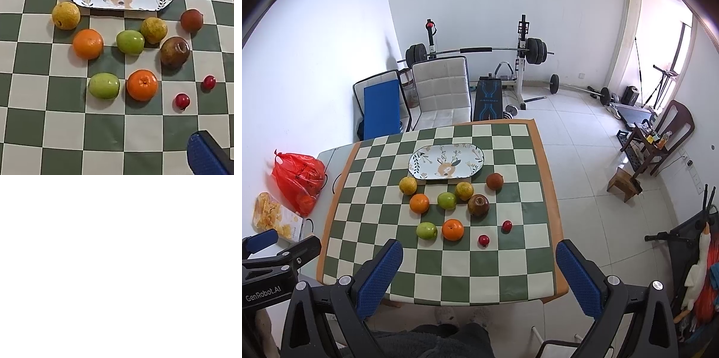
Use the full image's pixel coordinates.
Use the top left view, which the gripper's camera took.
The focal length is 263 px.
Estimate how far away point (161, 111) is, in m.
0.517
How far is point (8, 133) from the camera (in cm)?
50.6
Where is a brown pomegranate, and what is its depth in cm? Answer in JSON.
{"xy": [175, 52], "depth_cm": 51.1}
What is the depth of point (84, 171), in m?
0.475
